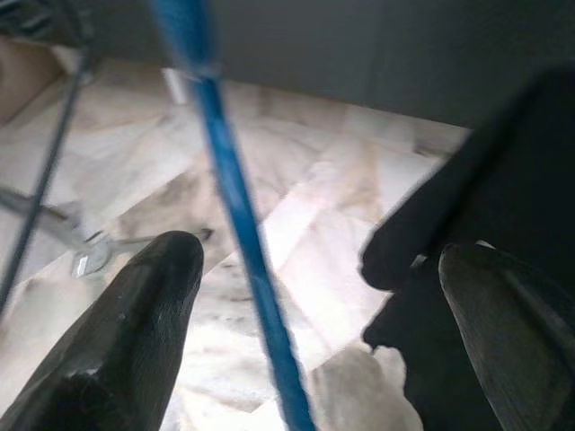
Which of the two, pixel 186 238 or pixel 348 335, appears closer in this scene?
pixel 186 238

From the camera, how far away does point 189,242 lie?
9.2 centimetres

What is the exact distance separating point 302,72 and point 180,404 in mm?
802

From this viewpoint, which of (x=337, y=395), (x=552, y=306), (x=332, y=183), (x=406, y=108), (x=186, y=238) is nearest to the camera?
(x=552, y=306)

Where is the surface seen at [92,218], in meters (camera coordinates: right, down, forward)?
(-0.562, 0.013, 1.020)

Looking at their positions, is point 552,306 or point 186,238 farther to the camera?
point 186,238

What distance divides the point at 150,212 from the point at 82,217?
0.193 m

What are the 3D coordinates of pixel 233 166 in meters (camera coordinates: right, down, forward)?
(-0.018, -0.014, 0.111)

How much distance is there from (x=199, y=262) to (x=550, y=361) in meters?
0.077

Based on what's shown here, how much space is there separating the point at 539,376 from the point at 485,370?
0.048 ft

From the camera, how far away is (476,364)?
0.084m

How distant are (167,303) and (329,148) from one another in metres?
1.079

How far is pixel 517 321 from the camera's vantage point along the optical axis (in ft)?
0.233

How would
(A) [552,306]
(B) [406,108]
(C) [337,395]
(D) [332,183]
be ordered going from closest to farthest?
(A) [552,306] < (C) [337,395] < (B) [406,108] < (D) [332,183]

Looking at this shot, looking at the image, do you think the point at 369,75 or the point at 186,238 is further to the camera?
the point at 369,75

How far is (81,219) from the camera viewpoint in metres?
1.020

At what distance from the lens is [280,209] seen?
3.331 feet

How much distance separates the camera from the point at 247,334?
848 mm

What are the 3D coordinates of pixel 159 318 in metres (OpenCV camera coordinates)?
(-0.025, 0.020, 0.068)

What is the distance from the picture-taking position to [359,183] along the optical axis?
1047 mm

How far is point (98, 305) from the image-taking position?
0.066 m

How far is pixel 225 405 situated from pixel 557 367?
828 mm

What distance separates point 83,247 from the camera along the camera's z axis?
2.050 feet
